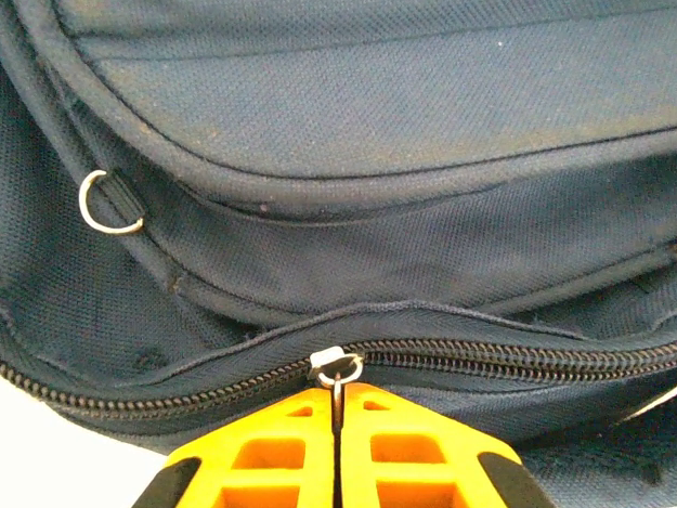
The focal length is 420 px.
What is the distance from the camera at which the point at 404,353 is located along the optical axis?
0.091 metres

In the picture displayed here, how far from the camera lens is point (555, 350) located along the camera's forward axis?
0.091m

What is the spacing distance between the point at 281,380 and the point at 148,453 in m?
0.064

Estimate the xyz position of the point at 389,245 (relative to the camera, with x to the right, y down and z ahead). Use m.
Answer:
(0.011, -0.002, 0.092)

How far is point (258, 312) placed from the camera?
93mm

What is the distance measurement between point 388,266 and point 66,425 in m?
0.103

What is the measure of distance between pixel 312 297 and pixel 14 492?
4.06 inches

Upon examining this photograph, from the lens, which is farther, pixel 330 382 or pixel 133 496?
pixel 133 496

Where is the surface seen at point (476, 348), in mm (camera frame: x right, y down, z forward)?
(29, 20, 91)

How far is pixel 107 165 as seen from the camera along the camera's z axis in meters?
0.086

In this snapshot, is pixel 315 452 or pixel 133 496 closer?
pixel 315 452

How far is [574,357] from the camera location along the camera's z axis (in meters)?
0.091

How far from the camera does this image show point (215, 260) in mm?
91

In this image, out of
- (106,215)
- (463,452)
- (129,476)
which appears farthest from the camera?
(129,476)

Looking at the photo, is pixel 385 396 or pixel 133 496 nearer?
pixel 385 396

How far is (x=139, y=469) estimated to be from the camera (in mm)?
123

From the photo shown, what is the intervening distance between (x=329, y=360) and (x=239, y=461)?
2.6 centimetres

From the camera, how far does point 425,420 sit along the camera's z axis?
73mm

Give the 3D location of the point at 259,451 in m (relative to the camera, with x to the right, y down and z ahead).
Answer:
(-0.014, 0.034, 0.072)

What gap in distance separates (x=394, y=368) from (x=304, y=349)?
2.1 cm

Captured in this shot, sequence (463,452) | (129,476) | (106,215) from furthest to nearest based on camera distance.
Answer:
(129,476) → (106,215) → (463,452)

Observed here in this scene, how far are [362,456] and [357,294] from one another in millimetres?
38

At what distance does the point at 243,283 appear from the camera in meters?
0.092
